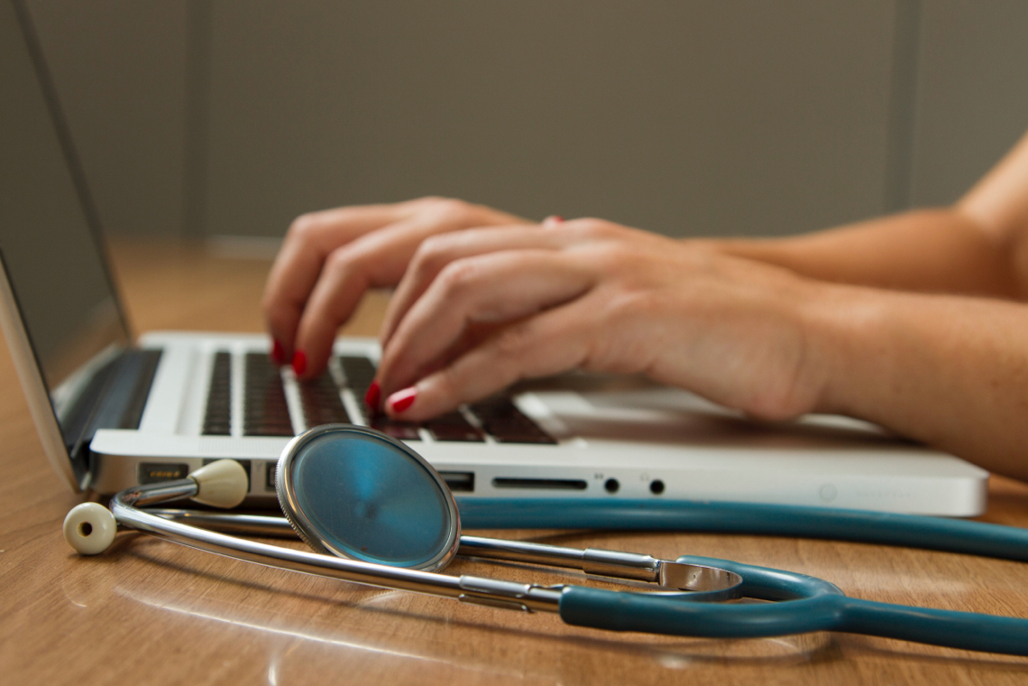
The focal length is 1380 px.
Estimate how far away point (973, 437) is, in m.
0.39
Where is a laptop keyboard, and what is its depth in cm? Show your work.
Location: (332, 407)
Edge pixels: (208, 392), (555, 441)
Apparent span = √((555 - 208)² + (441 - 392)²) = 350 px
Real span ≈ 10.3 cm
Depth = focal length × real span / apparent span = 1380 × 10.3 / 350 = 40.6 cm
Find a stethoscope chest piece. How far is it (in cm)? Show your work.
Location: (366, 498)
Edge pixels: (281, 457), (459, 541)
Apparent span = √((459 - 281)² + (541 - 457)²) = 197 px
Real span ≈ 4.1 cm
Depth = focal length × real span / apparent span = 1380 × 4.1 / 197 = 28.7 cm
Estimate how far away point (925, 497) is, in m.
0.35
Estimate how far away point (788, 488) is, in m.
0.35
